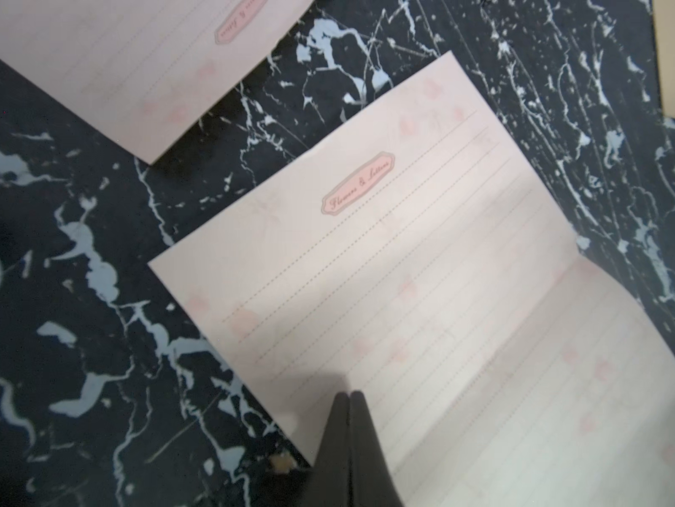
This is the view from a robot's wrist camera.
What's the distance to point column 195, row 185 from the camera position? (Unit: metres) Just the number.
0.106
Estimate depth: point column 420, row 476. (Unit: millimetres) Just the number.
105
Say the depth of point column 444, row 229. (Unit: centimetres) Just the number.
11.6
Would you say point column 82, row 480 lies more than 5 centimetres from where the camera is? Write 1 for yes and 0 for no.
1
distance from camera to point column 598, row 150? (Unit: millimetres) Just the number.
133
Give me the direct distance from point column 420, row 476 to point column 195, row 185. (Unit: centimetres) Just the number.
13.0
